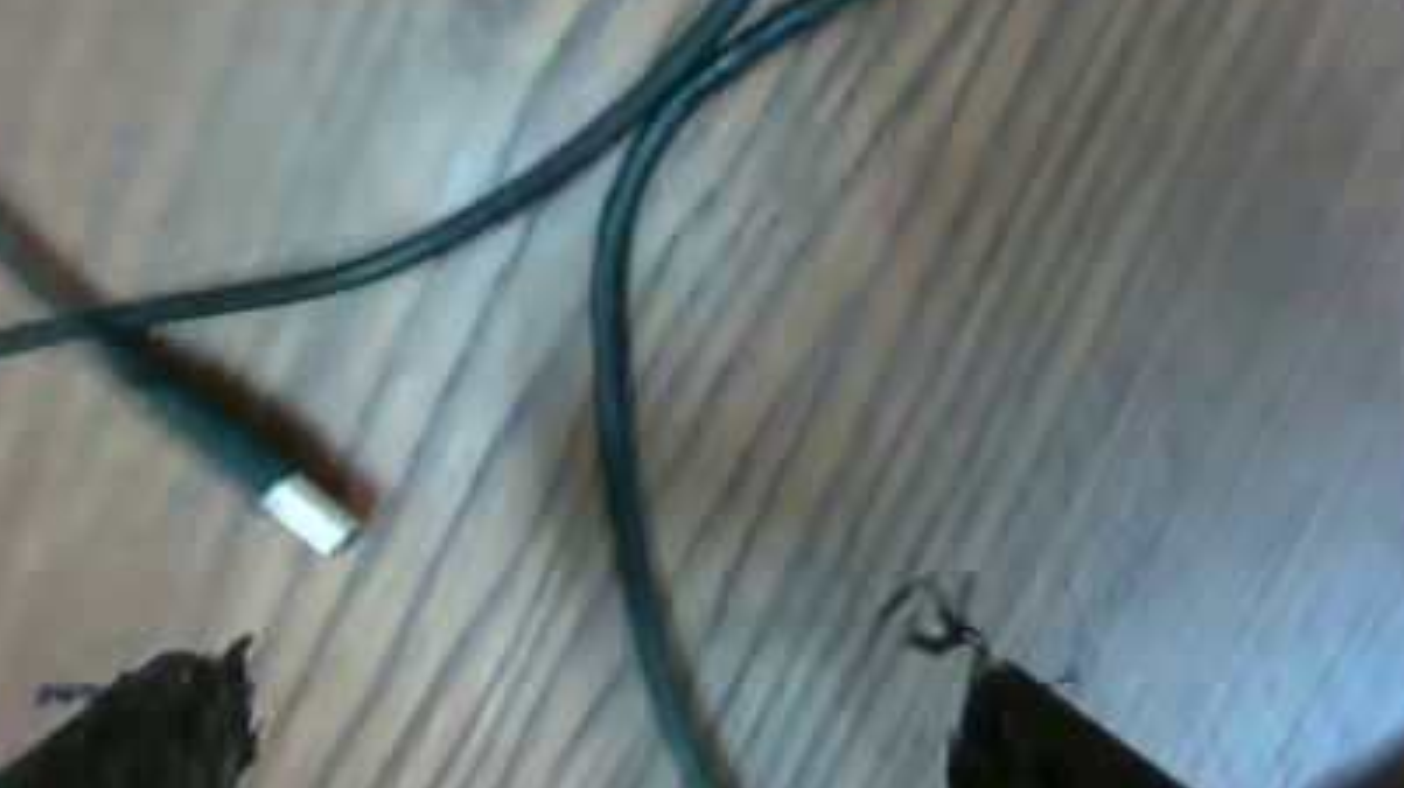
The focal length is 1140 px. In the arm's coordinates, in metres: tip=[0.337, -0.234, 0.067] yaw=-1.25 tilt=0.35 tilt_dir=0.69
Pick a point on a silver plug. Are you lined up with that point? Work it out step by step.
Silver plug: at (309, 516)
Where the gripper would land: (673, 484)
Gap right in the image ≈ -0.052 m
Gap up in the image ≈ -0.005 m
Image right, in the arm's axes = (cos(yaw), sin(yaw)) = (cos(-1.25), sin(-1.25)) = (0.315, -0.949)
Image up, in the arm's axes = (-sin(yaw), cos(yaw)) = (0.949, 0.315)
Move = gap right × image right + gap up × image up = -0.052 × (0.315, -0.949) + (-0.005) × (0.949, 0.315) = (-0.021, 0.048) m
Target = tip + move = (0.337, -0.234) + (-0.021, 0.048) = (0.316, -0.186) m
Length of the move = √((-0.021)² + 0.048²) = 0.052 m
Lined up (within 0.02 m)? 0.052 ≥ 0.02, so no
